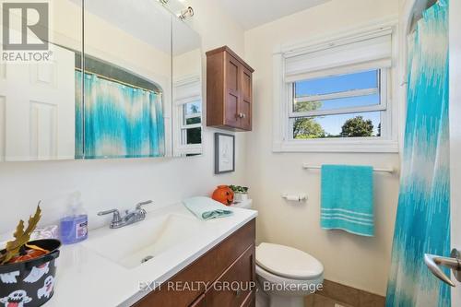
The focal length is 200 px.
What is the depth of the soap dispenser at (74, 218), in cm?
76.8
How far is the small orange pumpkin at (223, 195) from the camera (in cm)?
146.6
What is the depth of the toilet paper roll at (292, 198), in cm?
177.9
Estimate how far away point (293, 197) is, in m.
1.770
